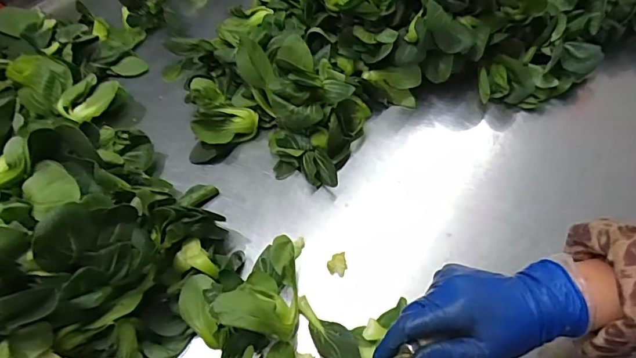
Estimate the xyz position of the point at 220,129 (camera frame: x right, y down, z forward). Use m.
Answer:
(-0.133, -0.067, 0.591)

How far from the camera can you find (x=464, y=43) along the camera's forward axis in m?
0.599

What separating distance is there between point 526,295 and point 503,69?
39.5 cm

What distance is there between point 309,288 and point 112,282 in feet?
0.670

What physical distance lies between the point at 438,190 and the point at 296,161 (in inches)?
7.41

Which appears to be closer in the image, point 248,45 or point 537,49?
point 248,45

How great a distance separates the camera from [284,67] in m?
0.557

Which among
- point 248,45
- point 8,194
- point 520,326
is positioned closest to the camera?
point 520,326

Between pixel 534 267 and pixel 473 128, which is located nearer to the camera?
pixel 534 267

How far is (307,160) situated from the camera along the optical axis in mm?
567

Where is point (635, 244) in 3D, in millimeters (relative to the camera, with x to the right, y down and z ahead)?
(227, 47, 310)

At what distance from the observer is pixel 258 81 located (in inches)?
22.84

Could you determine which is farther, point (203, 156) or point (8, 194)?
point (203, 156)

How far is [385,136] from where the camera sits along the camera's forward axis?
622 mm

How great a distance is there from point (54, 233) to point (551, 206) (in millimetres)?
540

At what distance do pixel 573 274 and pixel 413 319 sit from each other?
0.434 feet

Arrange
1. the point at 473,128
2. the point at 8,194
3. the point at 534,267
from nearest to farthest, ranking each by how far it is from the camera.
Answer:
the point at 534,267 < the point at 8,194 < the point at 473,128

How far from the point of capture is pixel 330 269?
19.80 inches

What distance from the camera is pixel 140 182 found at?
547 mm

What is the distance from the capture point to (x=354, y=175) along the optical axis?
0.577m

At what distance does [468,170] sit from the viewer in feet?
1.878

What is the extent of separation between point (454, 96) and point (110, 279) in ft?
1.676

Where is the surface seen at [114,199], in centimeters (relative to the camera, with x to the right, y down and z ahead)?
(-22.7, 2.3, 48.3)
